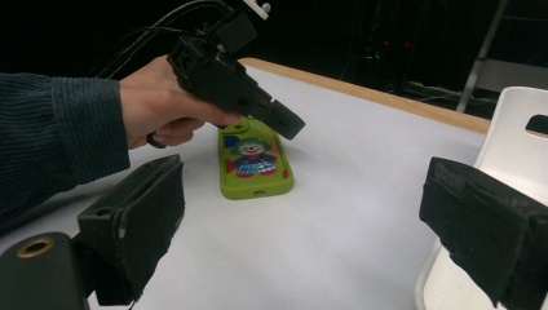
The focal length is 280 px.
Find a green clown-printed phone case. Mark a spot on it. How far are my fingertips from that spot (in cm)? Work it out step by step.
Where the fingertips would meet: at (295, 175), depth ≈ 11.2 cm
Green clown-printed phone case: at (255, 163), depth ≈ 31.2 cm
Ahead = object depth − fingertip depth = 31.2 − 11.2 = 20.0 cm
Right of the fingertips ≈ -2.9 cm
Down from the fingertips ≈ 0.1 cm
Straight-line distance = √(ahead² + right² + down²) = √(20.0² + (-2.9)² + 0.1²) = 20.2 cm
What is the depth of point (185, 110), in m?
0.242
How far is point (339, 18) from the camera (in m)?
1.414
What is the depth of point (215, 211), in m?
0.269
